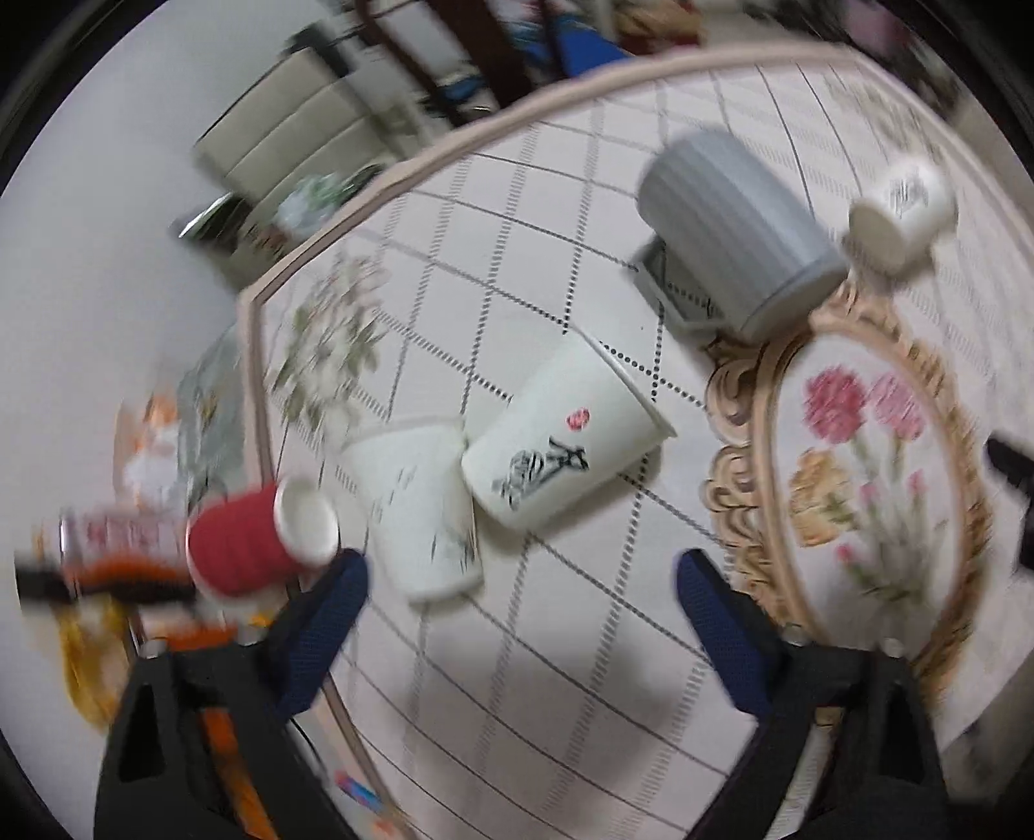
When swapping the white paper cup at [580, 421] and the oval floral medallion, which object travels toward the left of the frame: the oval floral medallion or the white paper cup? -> the oval floral medallion
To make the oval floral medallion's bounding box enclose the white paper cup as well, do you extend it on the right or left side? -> left
